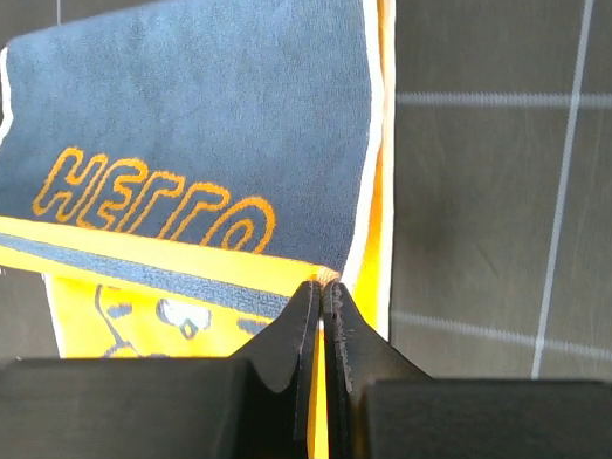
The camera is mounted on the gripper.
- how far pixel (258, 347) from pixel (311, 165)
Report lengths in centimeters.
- 13.9 cm
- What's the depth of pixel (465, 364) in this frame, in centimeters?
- 21.7 cm
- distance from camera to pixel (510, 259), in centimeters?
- 20.4 cm
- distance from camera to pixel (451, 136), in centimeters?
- 21.2 cm
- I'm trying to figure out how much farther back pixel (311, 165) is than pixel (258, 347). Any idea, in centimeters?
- 12.7 cm
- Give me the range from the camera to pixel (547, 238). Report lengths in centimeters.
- 19.7 cm
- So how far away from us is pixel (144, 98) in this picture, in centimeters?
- 26.7 cm
